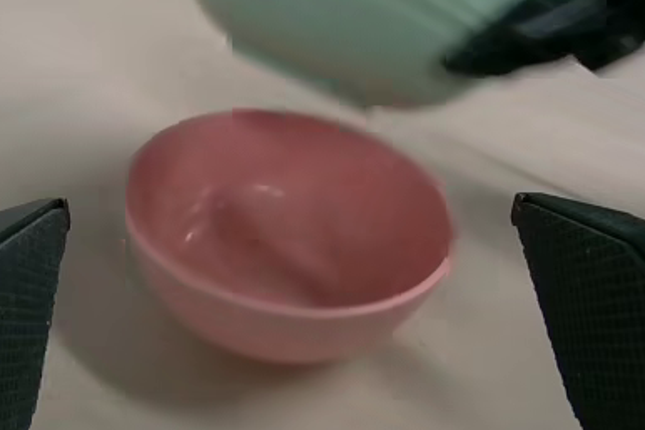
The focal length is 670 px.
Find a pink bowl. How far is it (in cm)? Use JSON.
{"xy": [286, 233], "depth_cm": 31.5}
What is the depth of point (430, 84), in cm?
23.7
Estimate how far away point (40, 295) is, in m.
0.09
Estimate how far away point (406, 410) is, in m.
0.24
